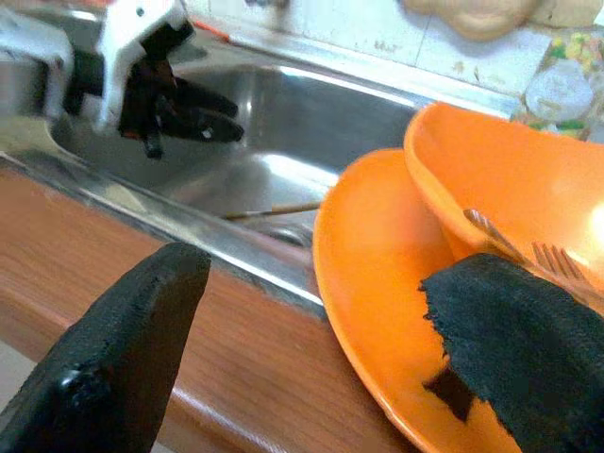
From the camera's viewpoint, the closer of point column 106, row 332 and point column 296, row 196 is point column 106, row 332.
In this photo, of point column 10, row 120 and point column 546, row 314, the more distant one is point column 10, row 120.
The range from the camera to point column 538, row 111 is 41 centimetres.
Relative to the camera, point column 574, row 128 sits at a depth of 39 centimetres.
